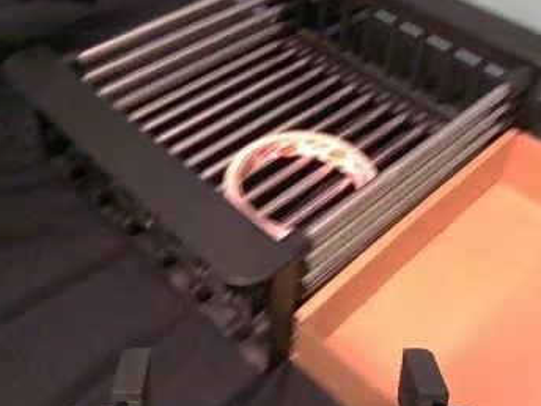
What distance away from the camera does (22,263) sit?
356 mm

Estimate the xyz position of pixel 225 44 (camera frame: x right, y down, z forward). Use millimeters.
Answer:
(-34, -121, 467)

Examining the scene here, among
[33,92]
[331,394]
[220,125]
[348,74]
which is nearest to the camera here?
[331,394]

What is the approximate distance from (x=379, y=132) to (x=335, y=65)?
8.6 centimetres

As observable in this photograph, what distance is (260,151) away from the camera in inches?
15.58

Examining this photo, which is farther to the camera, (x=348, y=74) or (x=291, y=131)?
(x=348, y=74)

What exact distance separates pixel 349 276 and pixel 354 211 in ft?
0.118

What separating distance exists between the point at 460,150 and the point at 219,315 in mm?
163

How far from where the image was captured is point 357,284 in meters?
0.315

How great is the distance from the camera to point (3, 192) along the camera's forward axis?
397 mm

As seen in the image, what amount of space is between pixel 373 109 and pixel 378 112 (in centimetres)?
1.1

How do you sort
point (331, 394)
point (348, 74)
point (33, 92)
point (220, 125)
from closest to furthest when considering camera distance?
point (331, 394), point (33, 92), point (220, 125), point (348, 74)

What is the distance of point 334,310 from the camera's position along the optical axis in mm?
310

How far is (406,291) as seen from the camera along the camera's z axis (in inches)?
13.63

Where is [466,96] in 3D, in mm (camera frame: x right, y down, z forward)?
(133, -72, 421)

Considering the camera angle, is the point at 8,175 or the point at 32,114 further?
the point at 32,114

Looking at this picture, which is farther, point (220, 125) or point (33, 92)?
point (220, 125)

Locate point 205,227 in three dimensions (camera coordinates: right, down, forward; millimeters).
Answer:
(-28, 10, 264)

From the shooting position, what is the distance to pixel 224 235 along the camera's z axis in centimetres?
26.1

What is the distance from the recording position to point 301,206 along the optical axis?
38.3 cm

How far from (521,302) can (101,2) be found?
1.490 ft

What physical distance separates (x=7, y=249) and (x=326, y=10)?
289mm

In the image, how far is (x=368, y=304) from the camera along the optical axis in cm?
33.9
